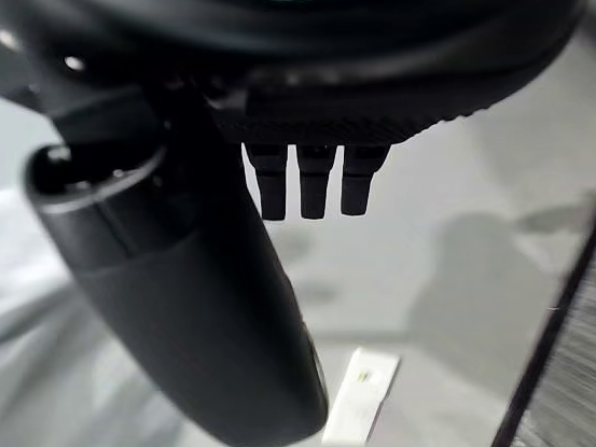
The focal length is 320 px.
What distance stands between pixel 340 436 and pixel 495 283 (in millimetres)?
328

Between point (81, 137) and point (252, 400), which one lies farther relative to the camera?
point (252, 400)

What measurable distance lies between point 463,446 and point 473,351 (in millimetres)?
168

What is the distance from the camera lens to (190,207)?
6.3 centimetres

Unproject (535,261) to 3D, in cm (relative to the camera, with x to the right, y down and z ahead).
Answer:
(36.2, 5.8, 49.4)

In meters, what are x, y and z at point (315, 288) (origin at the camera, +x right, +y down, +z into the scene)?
(0.024, 0.089, 0.436)

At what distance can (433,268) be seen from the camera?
0.47 meters

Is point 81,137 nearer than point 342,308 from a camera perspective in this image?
Yes

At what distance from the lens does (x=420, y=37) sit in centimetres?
5.4

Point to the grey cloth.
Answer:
(18, 344)

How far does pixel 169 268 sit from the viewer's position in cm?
6.6

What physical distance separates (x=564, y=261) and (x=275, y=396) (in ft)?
1.92

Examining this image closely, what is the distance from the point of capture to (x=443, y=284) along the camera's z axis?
1.544 ft

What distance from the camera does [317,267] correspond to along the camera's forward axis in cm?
43.4

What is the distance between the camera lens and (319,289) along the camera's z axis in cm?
43.8

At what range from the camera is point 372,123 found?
0.07 meters

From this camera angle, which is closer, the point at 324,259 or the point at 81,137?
the point at 81,137

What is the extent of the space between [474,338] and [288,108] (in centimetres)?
54.4
